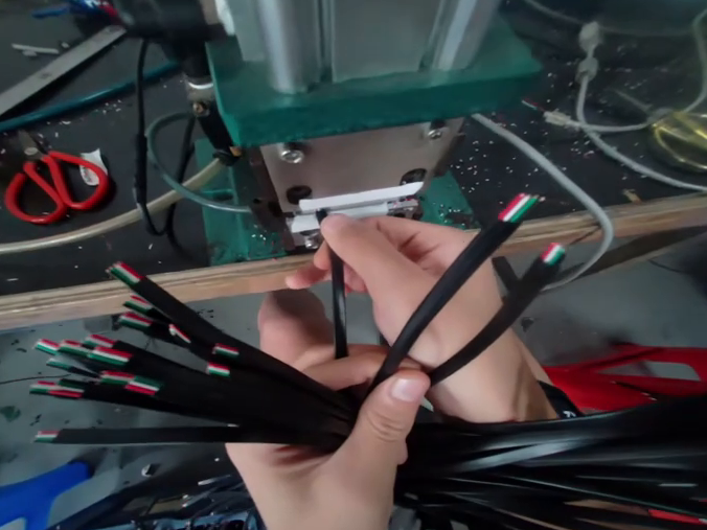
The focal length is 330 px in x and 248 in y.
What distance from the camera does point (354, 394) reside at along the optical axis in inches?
5.04

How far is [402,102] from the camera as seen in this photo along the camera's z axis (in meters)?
0.088

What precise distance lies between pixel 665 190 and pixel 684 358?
33.29 inches

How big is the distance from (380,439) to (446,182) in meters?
0.219

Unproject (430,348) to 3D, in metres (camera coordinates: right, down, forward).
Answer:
(0.030, 0.043, 0.127)

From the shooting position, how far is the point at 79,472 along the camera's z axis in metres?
0.684

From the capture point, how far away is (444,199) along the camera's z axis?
0.243 metres

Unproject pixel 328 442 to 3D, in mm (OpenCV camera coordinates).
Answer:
(-10, 94, 124)

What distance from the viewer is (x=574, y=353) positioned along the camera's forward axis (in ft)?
3.118

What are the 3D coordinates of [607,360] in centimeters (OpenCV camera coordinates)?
(58.3, 29.5, 79.3)

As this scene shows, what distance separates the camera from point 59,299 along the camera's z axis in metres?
0.185

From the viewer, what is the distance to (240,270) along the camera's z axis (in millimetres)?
202

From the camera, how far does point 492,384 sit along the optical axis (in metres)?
0.130

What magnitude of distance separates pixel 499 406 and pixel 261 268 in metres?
0.154

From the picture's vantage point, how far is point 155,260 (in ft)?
0.728
